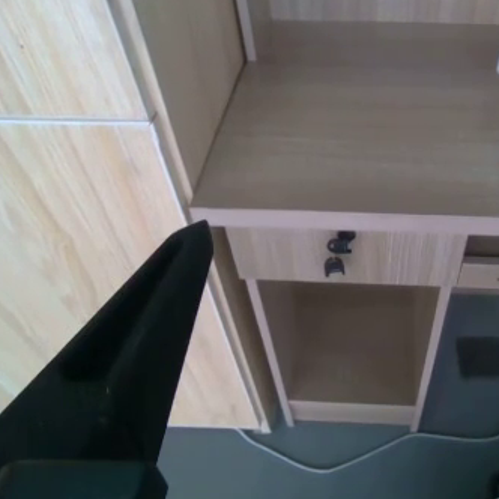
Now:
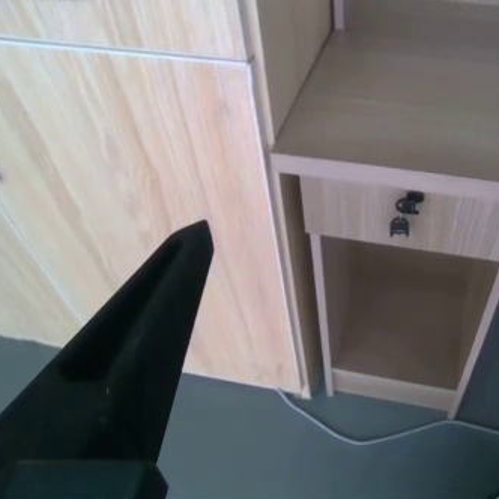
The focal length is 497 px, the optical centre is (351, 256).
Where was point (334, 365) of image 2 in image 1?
[290, 398]
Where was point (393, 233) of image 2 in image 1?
[328, 273]
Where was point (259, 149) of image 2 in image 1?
[176, 205]
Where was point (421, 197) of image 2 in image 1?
[353, 235]
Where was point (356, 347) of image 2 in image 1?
[310, 376]
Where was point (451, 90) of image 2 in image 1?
[372, 119]
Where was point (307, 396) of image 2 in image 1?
[266, 430]
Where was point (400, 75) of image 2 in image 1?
[319, 107]
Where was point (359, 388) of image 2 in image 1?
[319, 415]
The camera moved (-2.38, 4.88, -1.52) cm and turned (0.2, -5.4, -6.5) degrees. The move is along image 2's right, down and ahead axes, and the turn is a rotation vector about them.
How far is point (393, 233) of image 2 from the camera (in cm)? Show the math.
Match in image 1: (328, 273)
Lens distortion: small
With the camera's turn undone = (328, 273) rotated by (-0.2, 5.4, 6.5) degrees = (373, 275)
Parallax in y = 275 - 233 = 42 px
Pixels from centre = 275 - 256 = 19 px
Depth = (focal length · move down - pixels from centre · move ahead) / parallax = (497 · 4.88 - 19 · (-1.52)) / 42 = (2425.36 - (-28.88)) / 42 = 2454.24 / 42 = 58.4 cm
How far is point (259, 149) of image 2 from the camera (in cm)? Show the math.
Match in image 1: (176, 205)
Lens distortion: small
With the camera's turn undone = (176, 205) rotated by (-0.2, 5.4, 6.5) degrees = (234, 192)
Parallax in y = 192 - 149 = 43 px
Pixels from centre = 192 - 256 = -64 px
Depth = (focal length · move down - pixels from centre · move ahead) / parallax = (497 · 4.88 - (-64) · (-1.52)) / 43 = (2425.36 - 97.28) / 43 = 2328.08 / 43 = 54.1 cm
